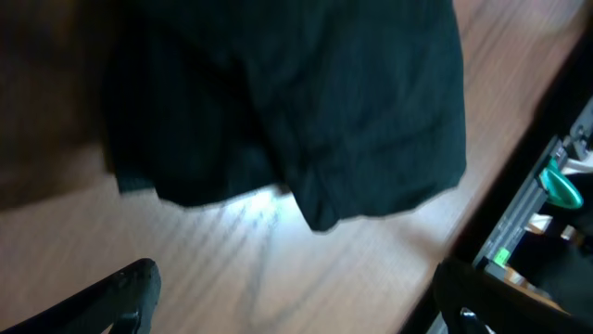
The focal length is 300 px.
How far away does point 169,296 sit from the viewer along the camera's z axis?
154 mm

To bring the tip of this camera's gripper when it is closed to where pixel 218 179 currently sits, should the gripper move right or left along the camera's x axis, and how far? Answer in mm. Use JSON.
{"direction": "left", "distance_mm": 30}

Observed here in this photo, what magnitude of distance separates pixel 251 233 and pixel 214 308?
0.049 m

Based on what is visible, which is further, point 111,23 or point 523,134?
point 523,134

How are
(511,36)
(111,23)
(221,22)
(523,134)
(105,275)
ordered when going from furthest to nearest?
1. (523,134)
2. (511,36)
3. (105,275)
4. (111,23)
5. (221,22)

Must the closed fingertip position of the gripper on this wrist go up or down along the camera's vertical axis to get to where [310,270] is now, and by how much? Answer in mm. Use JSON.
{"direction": "down", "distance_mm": 34}

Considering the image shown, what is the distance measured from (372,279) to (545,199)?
0.674 feet

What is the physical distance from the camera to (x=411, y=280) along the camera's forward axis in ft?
0.867

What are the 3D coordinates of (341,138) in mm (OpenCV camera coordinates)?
(17, -11, 120)

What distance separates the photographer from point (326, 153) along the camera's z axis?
0.125 metres

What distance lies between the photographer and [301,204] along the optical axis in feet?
0.475

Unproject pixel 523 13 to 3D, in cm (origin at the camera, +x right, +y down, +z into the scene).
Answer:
(16.6, -11.4, 22.1)

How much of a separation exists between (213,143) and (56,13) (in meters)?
0.067

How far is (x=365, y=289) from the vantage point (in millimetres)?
235

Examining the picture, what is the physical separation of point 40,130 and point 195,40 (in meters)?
0.070

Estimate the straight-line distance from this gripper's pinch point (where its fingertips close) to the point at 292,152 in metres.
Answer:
0.049

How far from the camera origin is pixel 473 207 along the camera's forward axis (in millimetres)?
275

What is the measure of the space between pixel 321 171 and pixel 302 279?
3.89 inches

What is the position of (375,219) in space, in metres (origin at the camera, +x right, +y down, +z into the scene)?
(0.054, 0.037, 0.214)

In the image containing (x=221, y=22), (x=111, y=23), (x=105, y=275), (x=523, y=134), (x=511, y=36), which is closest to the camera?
(x=221, y=22)

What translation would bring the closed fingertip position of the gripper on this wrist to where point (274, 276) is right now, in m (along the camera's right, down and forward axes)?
(-0.014, 0.033, 0.090)

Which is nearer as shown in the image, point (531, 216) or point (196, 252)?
point (196, 252)

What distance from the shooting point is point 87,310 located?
6.4 cm

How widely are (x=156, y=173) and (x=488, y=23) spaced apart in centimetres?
23.1

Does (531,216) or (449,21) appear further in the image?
(531,216)

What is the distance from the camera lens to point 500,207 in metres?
0.275

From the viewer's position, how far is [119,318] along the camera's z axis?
80 millimetres
